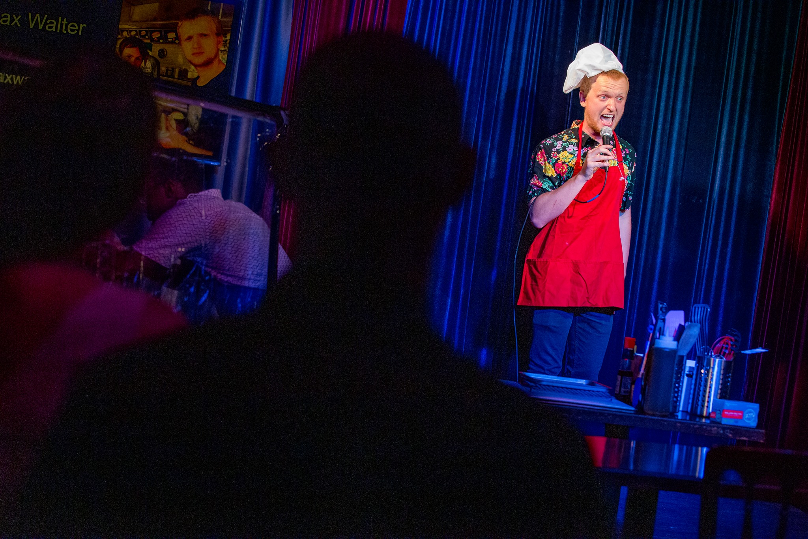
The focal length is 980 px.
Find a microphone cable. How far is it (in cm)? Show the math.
Pixel: (514, 279)
Edges: (517, 380), (535, 196)
Size in the image = √((535 - 517)² + (380 - 196)²) = 185 px
Actual size ≈ 79.1 cm
Distance = focal length × actual size / size in the image = 980 × 79.1 / 185 = 419.0 cm
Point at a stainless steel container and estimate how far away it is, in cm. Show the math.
Pixel: (709, 383)
Edges: (697, 414), (718, 355)
Size in the image = √((718 - 697)² + (414 - 355)²) = 63 px
Actual size ≈ 17.1 cm
Distance = focal length × actual size / size in the image = 980 × 17.1 / 63 = 266.0 cm
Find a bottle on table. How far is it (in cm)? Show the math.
Pixel: (625, 372)
Edges: (622, 401), (630, 337)
Size in the image = √((630 - 622)² + (401 - 337)²) = 64 px
Actual size ≈ 18.9 cm
Distance = focal length × actual size / size in the image = 980 × 18.9 / 64 = 289.4 cm
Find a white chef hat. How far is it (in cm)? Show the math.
Pixel: (590, 64)
Edges: (564, 81), (613, 53)
Size in the image = √((613 - 564)² + (81 - 53)²) = 56 px
Actual size ≈ 22.0 cm
Distance = focal length × actual size / size in the image = 980 × 22.0 / 56 = 385.0 cm
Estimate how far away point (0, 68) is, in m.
2.611
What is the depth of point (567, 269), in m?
3.664
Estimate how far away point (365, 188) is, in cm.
155.3
